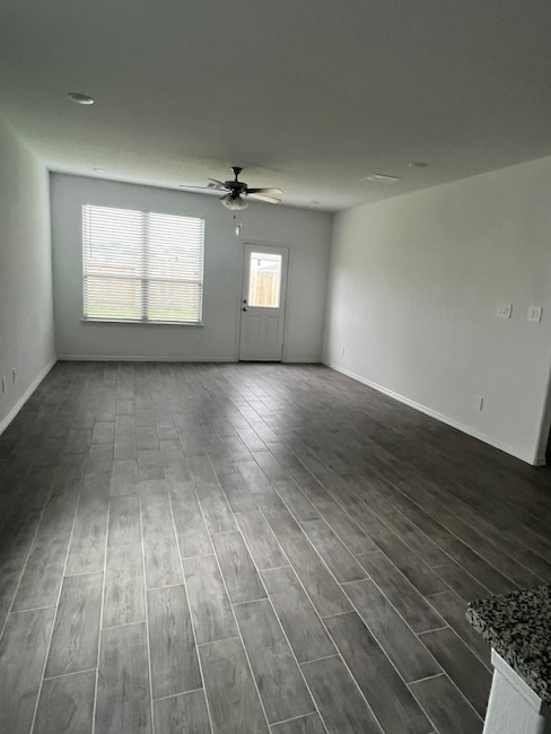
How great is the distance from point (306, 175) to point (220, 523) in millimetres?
4148

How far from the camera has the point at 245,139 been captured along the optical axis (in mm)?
4126

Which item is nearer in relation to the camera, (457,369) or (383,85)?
(383,85)

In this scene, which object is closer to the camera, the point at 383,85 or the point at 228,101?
the point at 383,85

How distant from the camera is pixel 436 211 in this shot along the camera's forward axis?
5.29 m

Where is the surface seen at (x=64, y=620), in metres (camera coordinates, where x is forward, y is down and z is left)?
(1.99, 1.08, 0.89)

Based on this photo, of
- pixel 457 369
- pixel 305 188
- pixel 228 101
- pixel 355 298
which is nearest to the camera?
pixel 228 101

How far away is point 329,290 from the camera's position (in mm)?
8192

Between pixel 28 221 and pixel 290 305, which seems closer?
pixel 28 221

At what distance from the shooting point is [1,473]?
132 inches

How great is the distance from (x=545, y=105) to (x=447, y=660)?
10.4 feet

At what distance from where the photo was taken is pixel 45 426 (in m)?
4.34

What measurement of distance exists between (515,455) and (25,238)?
545 cm

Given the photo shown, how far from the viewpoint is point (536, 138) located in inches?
132

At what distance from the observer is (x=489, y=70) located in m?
2.40

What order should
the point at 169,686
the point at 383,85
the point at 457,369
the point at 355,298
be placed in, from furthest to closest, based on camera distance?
1. the point at 355,298
2. the point at 457,369
3. the point at 383,85
4. the point at 169,686

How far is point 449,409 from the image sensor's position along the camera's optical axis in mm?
5011

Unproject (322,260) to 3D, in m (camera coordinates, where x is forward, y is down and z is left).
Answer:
(8.13, -1.93, -0.86)

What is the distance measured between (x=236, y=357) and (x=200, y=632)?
6.23 m

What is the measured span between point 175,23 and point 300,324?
611 centimetres

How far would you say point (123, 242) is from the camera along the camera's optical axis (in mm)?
7121

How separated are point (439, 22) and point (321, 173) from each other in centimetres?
317

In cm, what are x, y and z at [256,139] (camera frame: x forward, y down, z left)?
(409, -204, 16)
